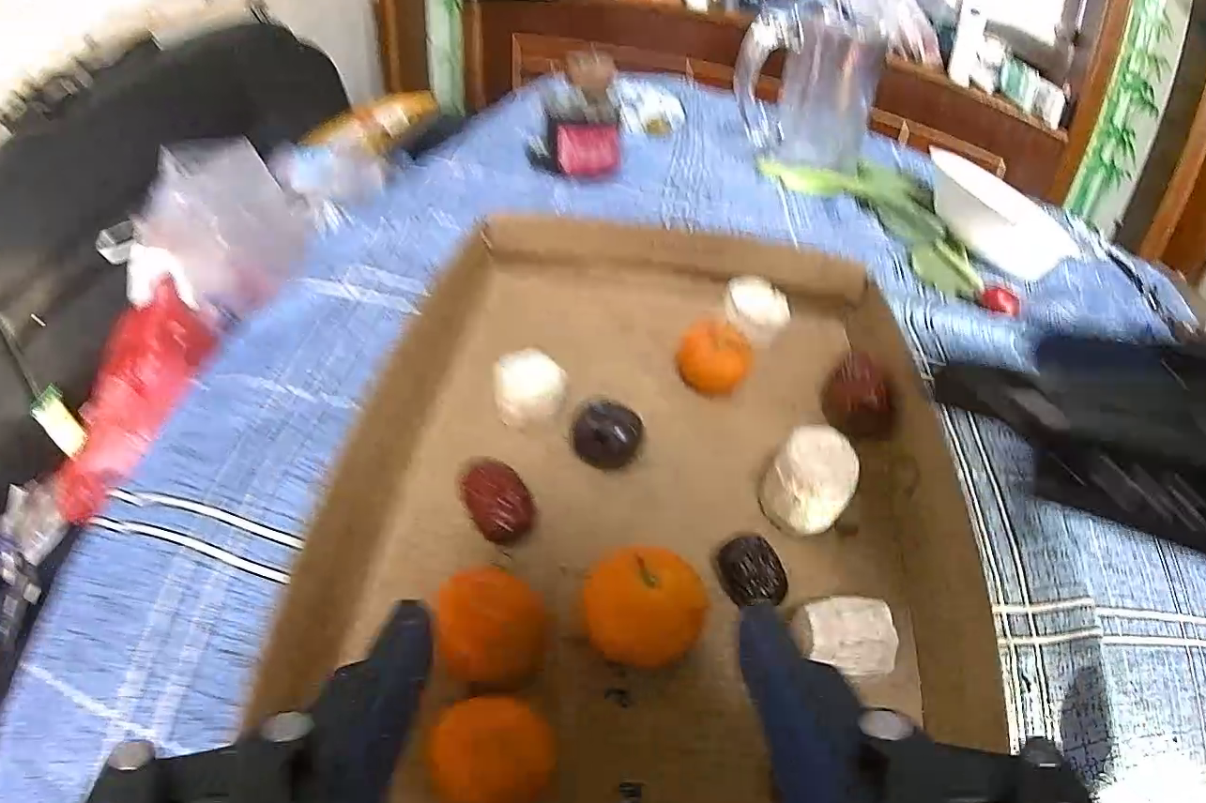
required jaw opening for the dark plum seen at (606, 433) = 2.6 centimetres
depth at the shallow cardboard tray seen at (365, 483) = 18.4 centimetres
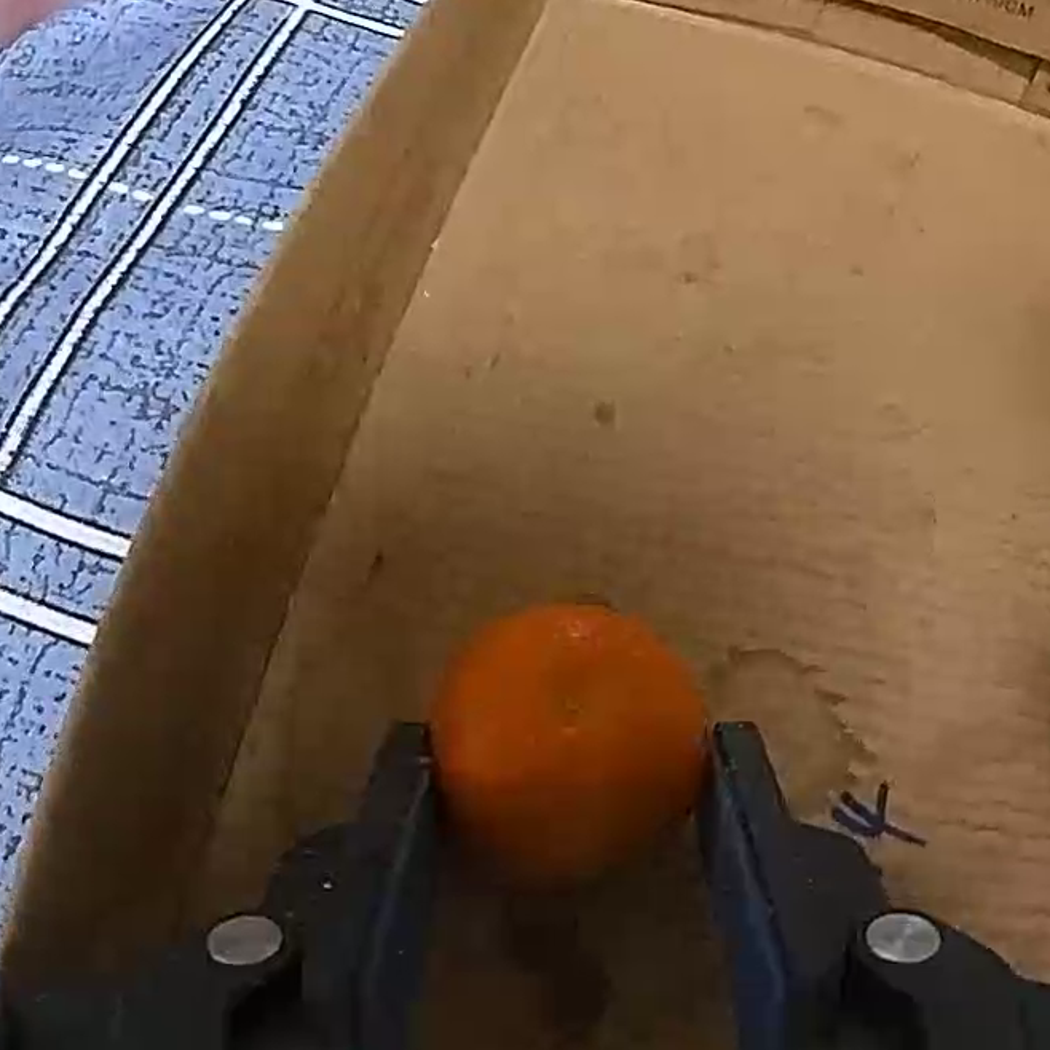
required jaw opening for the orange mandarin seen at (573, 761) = 3.2 centimetres
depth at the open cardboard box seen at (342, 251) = 14.2 centimetres
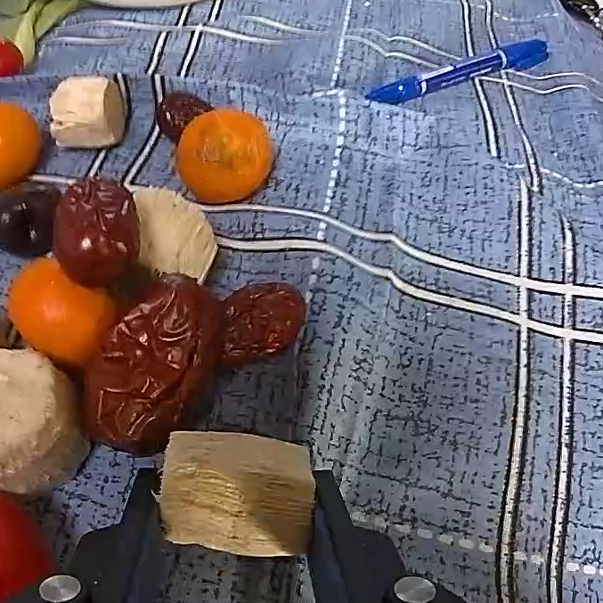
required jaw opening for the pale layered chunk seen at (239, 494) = 3.1 centimetres
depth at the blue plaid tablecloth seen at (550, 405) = 13.5 centimetres
